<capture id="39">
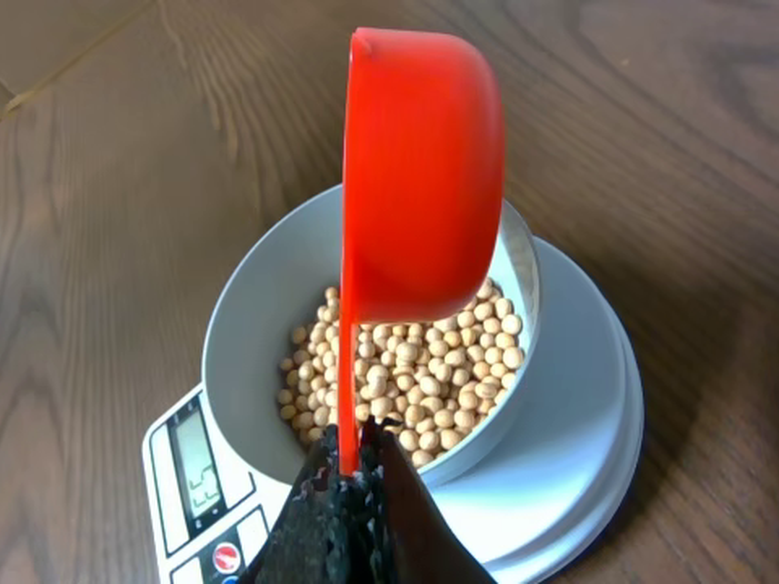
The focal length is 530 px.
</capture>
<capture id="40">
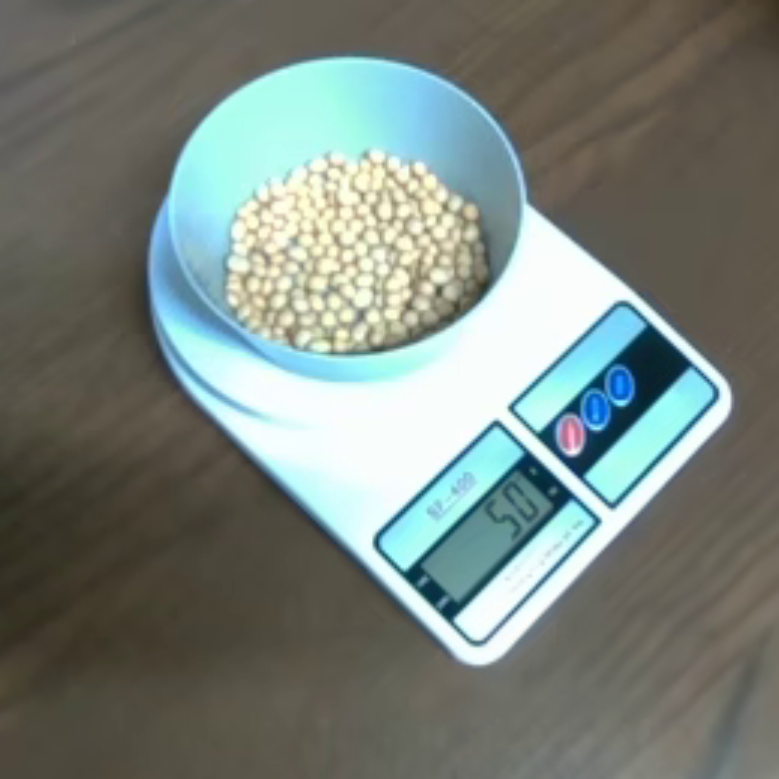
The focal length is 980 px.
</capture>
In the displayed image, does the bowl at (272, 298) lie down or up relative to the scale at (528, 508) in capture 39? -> Up.
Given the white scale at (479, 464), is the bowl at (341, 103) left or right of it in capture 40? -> Left.
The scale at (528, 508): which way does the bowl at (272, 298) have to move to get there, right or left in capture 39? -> Right.
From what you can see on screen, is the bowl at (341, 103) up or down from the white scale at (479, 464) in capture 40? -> Up.
